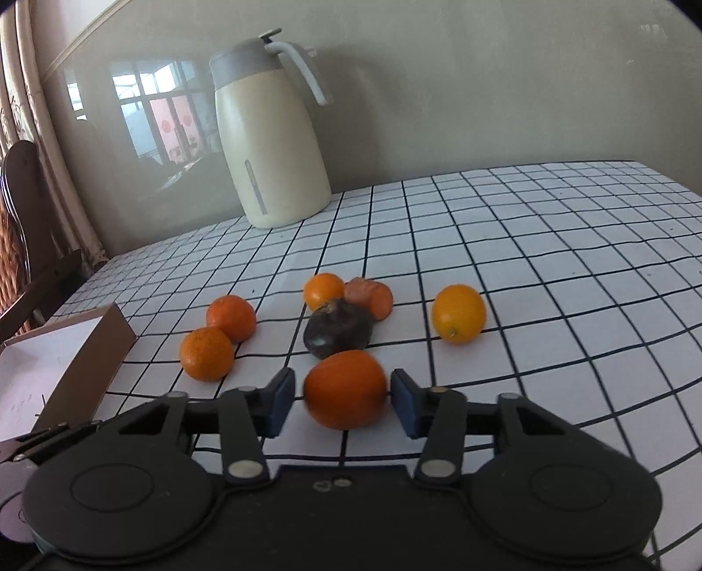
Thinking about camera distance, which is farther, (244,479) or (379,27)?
(379,27)

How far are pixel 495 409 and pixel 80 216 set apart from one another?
87.4cm

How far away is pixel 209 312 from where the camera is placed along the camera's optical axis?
0.23 m

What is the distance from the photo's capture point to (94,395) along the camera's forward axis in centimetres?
21.3

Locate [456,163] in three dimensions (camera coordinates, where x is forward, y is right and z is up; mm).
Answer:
(482, 182, 220)

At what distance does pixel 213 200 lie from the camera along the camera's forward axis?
0.57 m

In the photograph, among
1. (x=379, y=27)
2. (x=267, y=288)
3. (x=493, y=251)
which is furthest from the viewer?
(x=379, y=27)

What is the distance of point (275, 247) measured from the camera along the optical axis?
1.273ft

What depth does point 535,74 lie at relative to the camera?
37.0 centimetres

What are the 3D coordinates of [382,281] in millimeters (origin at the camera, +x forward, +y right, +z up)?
(268, 31, 14)

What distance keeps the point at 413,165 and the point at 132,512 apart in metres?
0.54

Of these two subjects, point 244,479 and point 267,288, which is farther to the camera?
point 267,288

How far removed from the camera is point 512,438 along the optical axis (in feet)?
0.21

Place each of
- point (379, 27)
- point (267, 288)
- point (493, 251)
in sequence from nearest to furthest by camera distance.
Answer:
point (493, 251), point (267, 288), point (379, 27)

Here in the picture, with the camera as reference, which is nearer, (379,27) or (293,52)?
(293,52)

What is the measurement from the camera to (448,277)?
0.816 ft

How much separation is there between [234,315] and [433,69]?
459 millimetres

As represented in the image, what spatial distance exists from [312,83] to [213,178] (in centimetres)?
28.9

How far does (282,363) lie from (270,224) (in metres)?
0.27

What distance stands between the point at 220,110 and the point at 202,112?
158 millimetres

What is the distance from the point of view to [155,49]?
1.311ft

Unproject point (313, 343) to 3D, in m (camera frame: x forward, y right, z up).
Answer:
(0.199, -0.019, -0.027)

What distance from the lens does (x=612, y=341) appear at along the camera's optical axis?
0.15 metres
